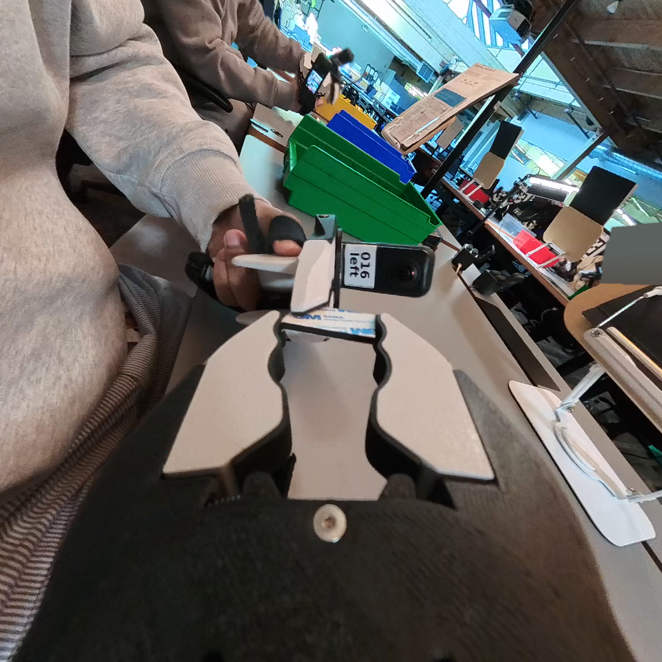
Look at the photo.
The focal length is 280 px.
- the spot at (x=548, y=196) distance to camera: 1922 mm
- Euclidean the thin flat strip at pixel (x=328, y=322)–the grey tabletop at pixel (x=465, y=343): 433 mm
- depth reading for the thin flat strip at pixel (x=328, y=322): 127 mm
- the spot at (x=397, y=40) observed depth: 4969 mm
